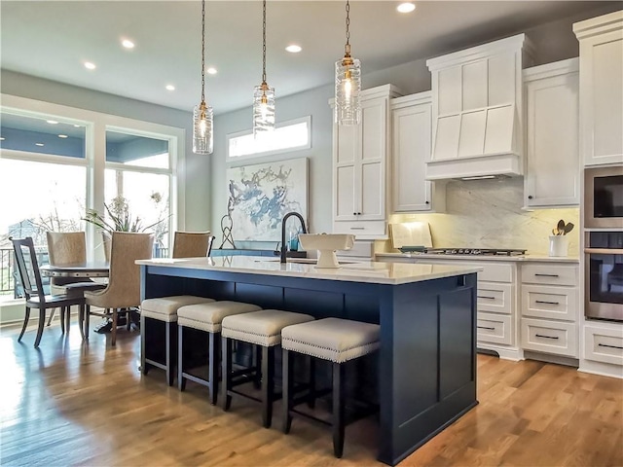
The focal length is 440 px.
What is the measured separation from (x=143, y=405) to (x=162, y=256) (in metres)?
4.66

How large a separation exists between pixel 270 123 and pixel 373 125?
6.64 ft

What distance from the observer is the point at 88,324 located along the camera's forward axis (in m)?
4.62

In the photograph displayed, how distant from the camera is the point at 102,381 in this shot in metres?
3.28

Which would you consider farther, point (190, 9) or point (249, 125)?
point (249, 125)

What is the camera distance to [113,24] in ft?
14.0

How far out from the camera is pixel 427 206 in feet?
15.6

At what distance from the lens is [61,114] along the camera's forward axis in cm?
593

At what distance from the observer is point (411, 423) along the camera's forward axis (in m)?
2.25

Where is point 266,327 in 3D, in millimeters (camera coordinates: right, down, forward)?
(-252, 524, 2475)

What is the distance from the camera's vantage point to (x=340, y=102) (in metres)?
3.09

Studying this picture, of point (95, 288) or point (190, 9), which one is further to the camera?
point (95, 288)

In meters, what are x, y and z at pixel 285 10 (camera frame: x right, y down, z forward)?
(-0.23, -1.99, 3.95)

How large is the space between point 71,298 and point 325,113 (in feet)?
12.4

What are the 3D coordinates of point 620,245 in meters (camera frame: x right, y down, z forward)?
(2.39, 0.09, 3.43)

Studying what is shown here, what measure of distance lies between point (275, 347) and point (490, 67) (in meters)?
3.26

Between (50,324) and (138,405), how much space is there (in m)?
3.21

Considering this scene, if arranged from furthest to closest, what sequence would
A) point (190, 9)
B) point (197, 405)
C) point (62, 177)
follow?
point (62, 177), point (190, 9), point (197, 405)

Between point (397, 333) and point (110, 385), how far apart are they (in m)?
2.22

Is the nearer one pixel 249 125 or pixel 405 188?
pixel 405 188

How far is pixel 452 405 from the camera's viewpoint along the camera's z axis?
2.60 metres

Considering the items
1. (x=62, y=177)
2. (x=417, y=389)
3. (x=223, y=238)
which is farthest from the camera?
(x=223, y=238)

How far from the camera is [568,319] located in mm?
3721
